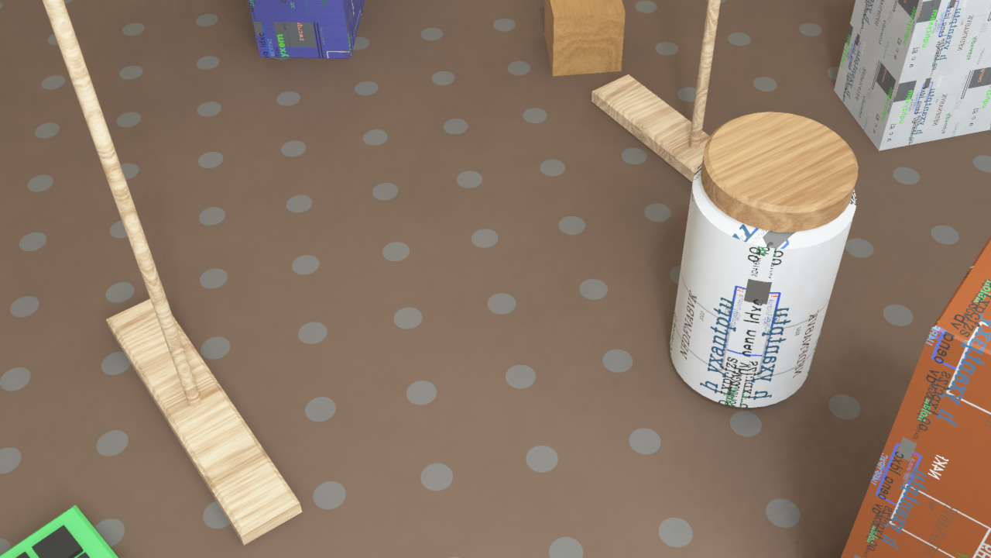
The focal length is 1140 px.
Question: Say the depth of the jar at 761,256.
Answer: 19.1 in

Question: From where the camera sits, does the cube at 584,36 lie nearer than point 452,322? Yes or no?
Answer: No

Question: Point 234,479 nearer to the lens than point 969,122? Yes or no?
Answer: Yes

Question: For my depth test, please say which of point 900,300 and point 586,10 is the farther object.
Answer: Point 586,10

Question: Can you tell if point 626,91 is more than 10 in away from the camera? Yes or no?
Answer: Yes

Question: How far into the scene is point 647,106, counting from the camera?
Answer: 28.1 in

Question: dist the jar at 761,256 to the cube at 584,36?
Answer: 11.6 in

